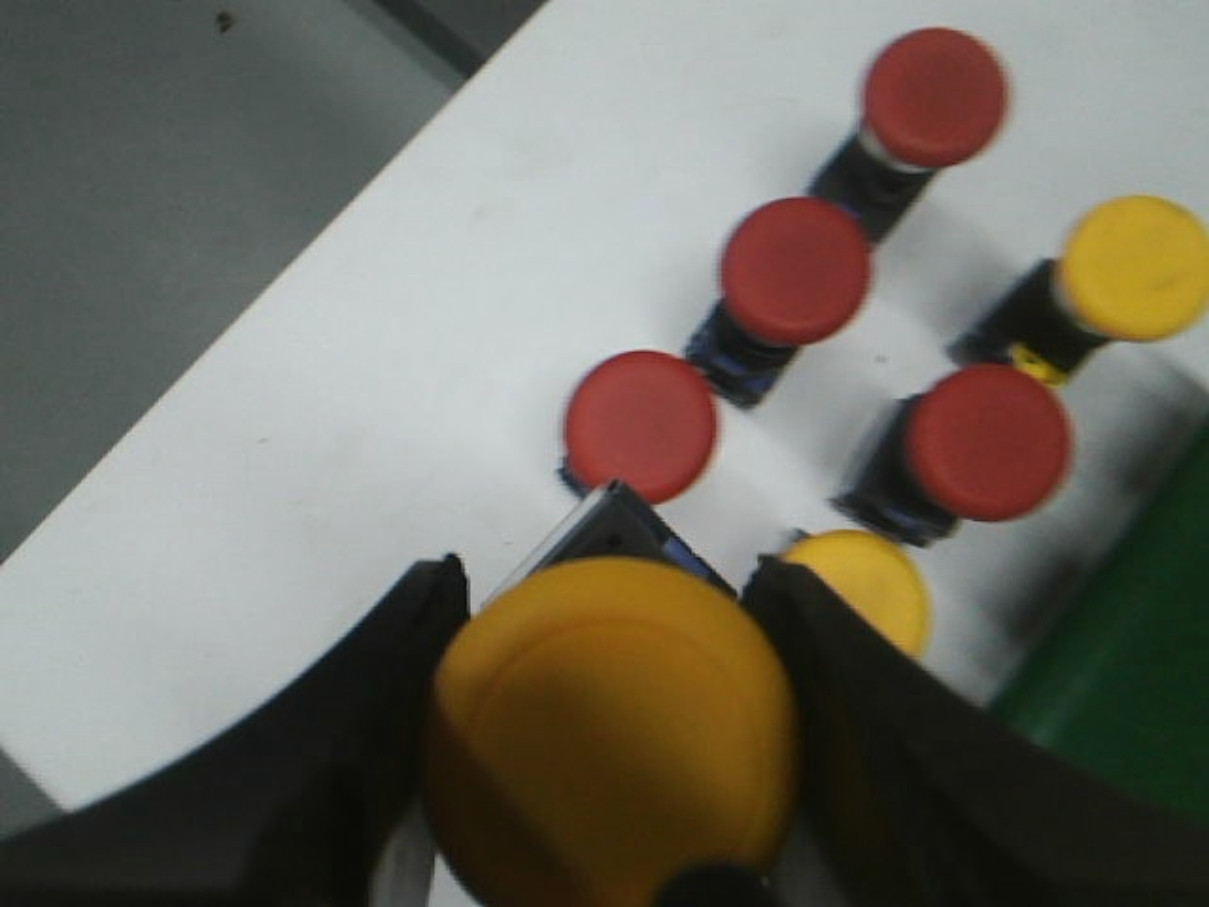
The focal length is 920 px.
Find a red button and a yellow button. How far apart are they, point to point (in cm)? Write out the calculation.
Red button: pixel (639, 426), depth ≈ 22.1 cm
Yellow button: pixel (611, 747), depth ≈ 9.2 cm
Offset in the image plane ≈ 3.1 cm
Depth offset = 22.1 − 9.2 = 12.9 cm
Straight-line distance = √(offset in the image plane² + depth offset²) = √(3.1² + 12.9²) = 13.3 cm
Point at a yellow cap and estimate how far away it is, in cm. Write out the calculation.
Pixel: (1136, 256)
Edge pixels: (1133, 197), (1133, 339)
Size in pixels = 339 − 197 = 142 px
Actual size ≈ 3.6 cm
Distance = focal length × actual size / size in pixels = 920 × 3.6 / 142 = 23.3 cm
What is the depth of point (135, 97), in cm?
113.5
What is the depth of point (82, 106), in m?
1.132
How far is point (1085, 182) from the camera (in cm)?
31.4
